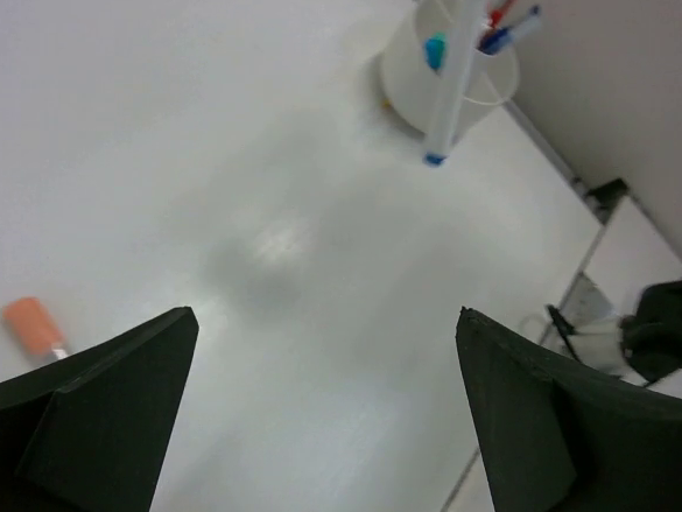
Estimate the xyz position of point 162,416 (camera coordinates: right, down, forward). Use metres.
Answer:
(-0.048, 0.044, 0.123)

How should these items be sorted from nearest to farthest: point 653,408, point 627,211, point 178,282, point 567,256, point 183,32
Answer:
point 653,408, point 178,282, point 183,32, point 567,256, point 627,211

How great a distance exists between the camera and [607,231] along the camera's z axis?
67.4cm

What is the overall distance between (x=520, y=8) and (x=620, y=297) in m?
0.44

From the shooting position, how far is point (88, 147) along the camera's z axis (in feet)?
1.32

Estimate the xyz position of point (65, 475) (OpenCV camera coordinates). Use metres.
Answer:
(-0.050, 0.039, 0.081)

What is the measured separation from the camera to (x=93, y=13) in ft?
1.44

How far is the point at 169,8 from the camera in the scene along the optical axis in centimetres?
47.6

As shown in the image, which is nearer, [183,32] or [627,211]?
[183,32]

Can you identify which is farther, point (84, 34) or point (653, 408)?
point (84, 34)

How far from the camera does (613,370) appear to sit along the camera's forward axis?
511 mm

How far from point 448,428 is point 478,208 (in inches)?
10.70

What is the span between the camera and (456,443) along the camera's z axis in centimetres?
46.9

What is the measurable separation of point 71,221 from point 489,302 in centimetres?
44.1

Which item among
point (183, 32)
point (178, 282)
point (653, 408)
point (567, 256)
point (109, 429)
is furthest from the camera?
point (567, 256)

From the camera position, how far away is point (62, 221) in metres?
0.38

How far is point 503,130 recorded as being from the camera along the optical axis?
647 mm

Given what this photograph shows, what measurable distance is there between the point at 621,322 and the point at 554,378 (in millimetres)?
502

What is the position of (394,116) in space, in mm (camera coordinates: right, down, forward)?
(66, -173, 566)

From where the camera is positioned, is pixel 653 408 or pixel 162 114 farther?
pixel 162 114

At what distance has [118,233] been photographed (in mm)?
391

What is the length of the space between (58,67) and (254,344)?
30.7 centimetres

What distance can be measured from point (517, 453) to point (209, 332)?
13.34 inches
